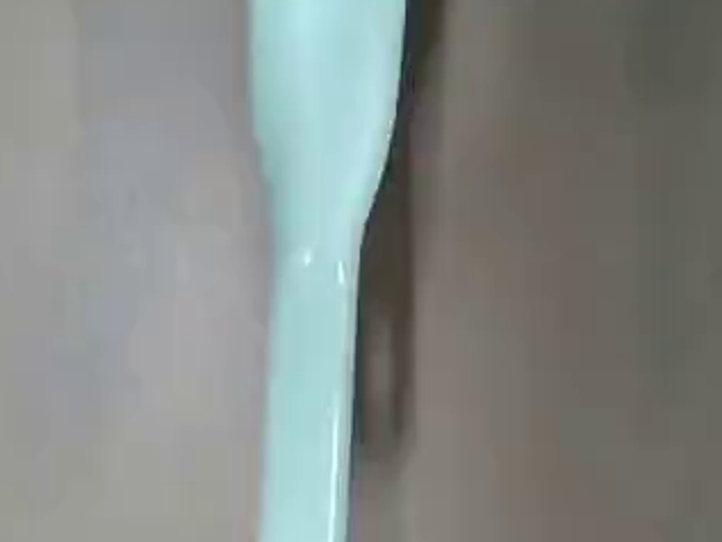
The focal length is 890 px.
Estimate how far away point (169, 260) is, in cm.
27.5
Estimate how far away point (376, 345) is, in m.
0.281
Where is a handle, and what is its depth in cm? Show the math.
Pixel: (313, 304)
Endpoints: (265, 477), (347, 481)
Size in the image = √((347 − 265)² + (481 − 477)²) = 82 px
Real size ≈ 2.2 cm
Distance = focal length × real size / size in the image = 890 × 2.2 / 82 = 23.9 cm
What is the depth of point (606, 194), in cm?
26.3
